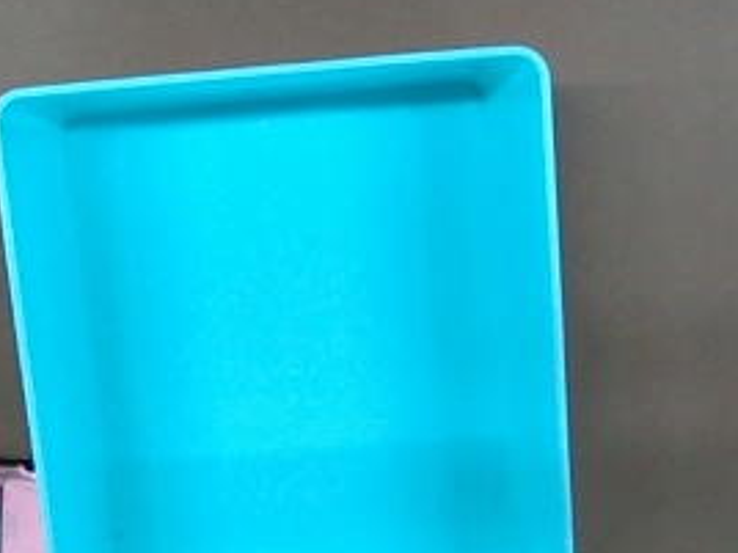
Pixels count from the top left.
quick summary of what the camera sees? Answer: An empty bright turquoise tray with rounded corners sits on a plain grey-brown surface, with part of a pink object at the lower left edge.
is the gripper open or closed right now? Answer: I can't tell, since no gripper fingers are clearly visible in this view.
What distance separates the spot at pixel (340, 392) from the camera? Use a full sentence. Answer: The spot at pixel (340, 392) is at a depth of 575 mm.
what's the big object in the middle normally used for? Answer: Holding or sorting small items
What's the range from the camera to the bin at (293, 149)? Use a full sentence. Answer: As far as I can tell, the bin at (293, 149) is 557 mm from the camera.
